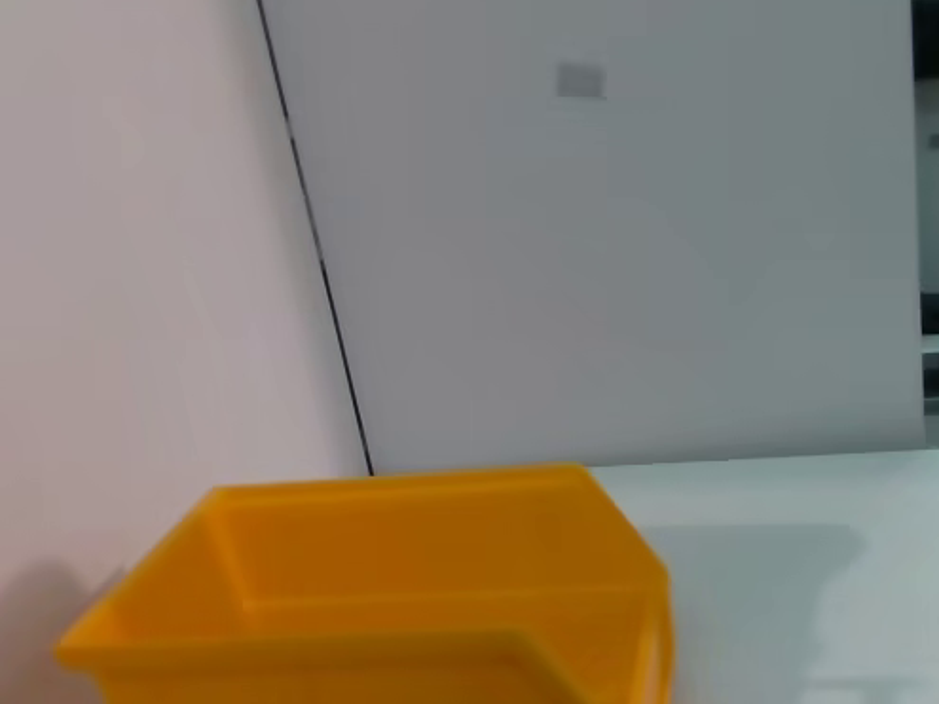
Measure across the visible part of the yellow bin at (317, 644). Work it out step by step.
True span ≈ 23.5 cm
Edge pixels: (101, 686), (671, 649)
Span in the image = √((671 - 101)² + (686 - 649)²) = 571 px
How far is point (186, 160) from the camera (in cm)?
64.5
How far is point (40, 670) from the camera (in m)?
0.52
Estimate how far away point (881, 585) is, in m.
0.61
